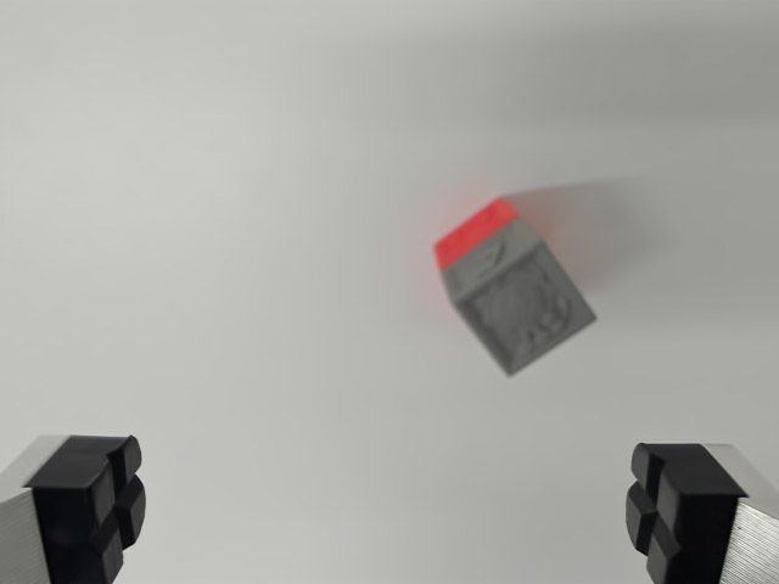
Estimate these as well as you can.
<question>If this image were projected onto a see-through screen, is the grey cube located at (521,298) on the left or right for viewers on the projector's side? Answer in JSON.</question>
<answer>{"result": "right"}</answer>
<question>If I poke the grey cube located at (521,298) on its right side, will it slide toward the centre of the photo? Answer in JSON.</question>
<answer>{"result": "yes"}</answer>
